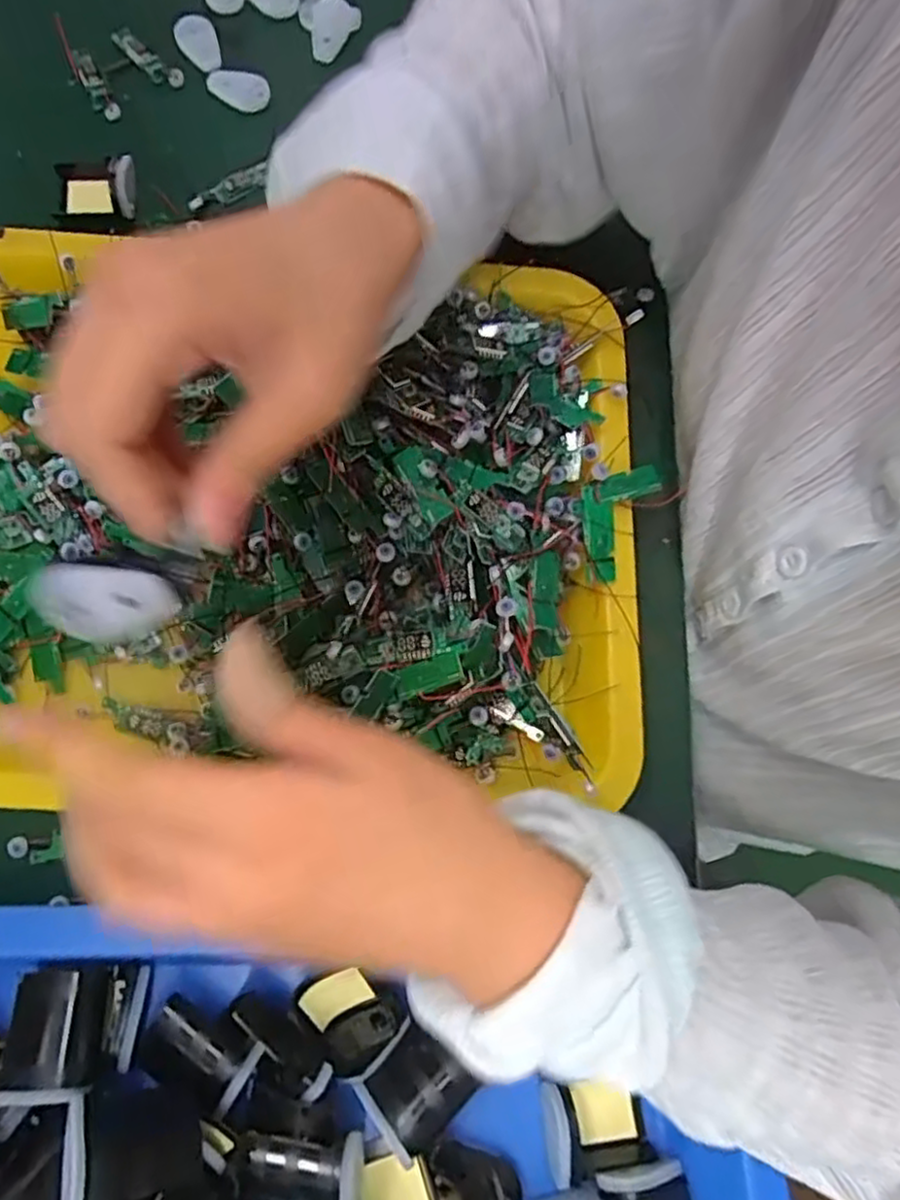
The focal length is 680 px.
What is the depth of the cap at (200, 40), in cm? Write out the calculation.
Endpoints: (186, 14), (210, 73)
Real span ≈ 3.6 cm
Span in the image = √((210 − 186)² + (73 − 14)²) = 64 px
Distance from the camera = focal length × real span / span in the image = 680 × 3.6 / 64 = 38.2 cm
